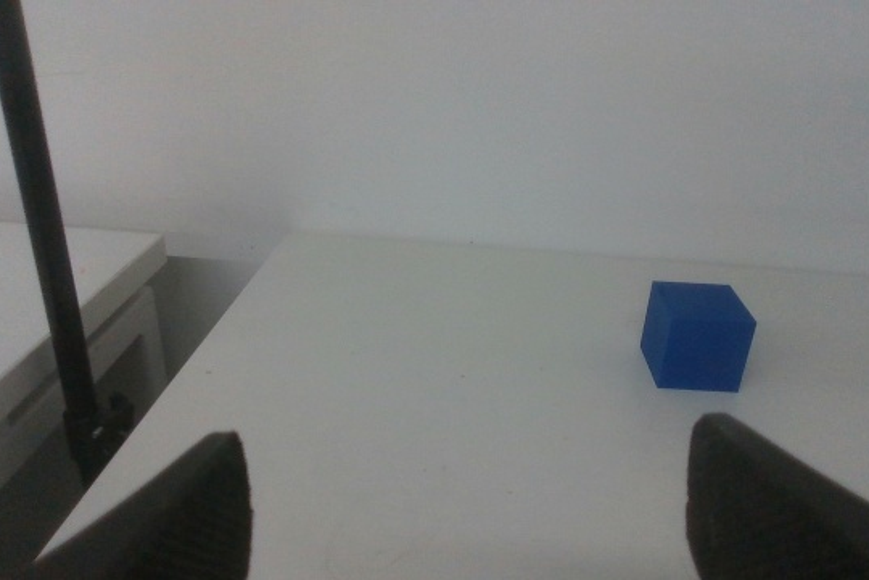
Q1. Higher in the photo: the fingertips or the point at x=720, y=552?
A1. the fingertips

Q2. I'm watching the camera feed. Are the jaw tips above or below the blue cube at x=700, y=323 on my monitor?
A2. below

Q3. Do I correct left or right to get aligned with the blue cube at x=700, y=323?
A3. right

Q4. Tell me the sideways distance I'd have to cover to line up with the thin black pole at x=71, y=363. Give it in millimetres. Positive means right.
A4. -248

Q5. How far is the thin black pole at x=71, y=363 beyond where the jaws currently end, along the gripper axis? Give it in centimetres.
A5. 32.4

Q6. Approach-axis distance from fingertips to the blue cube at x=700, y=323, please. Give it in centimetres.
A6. 30.2

